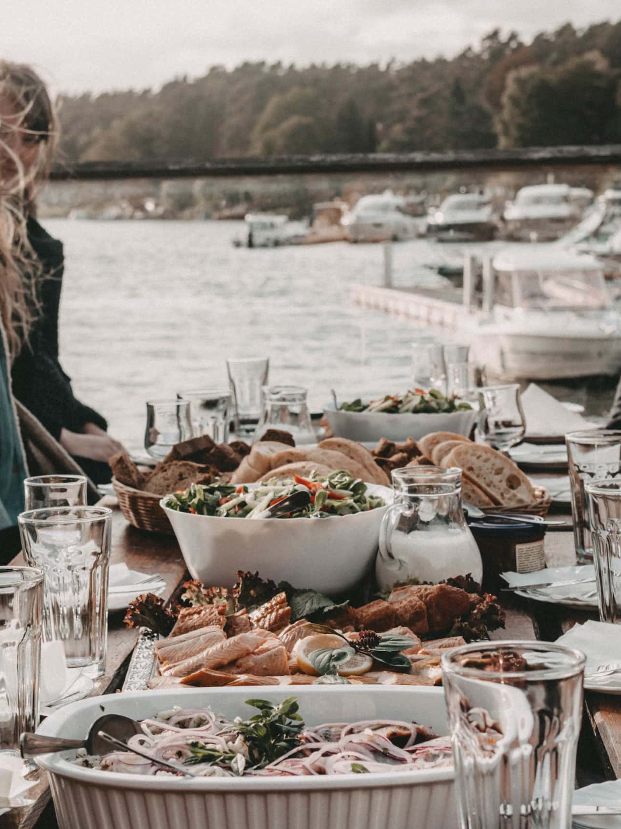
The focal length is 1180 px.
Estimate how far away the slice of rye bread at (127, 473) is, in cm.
200.2
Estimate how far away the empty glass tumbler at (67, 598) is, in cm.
123.8
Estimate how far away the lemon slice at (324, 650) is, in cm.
114.4
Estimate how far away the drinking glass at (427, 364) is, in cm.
275.4
